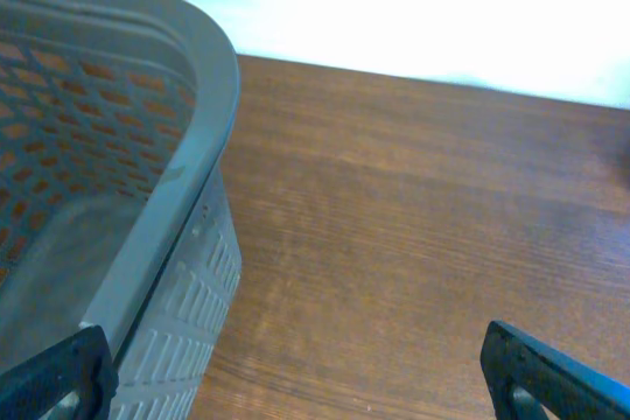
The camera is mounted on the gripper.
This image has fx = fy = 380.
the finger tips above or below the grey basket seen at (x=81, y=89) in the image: Below.
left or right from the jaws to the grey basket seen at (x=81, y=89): Left.
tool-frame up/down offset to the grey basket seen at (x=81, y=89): 0.033 metres up.
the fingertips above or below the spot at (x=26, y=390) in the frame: Above.
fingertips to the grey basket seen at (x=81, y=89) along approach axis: 0.206 metres.
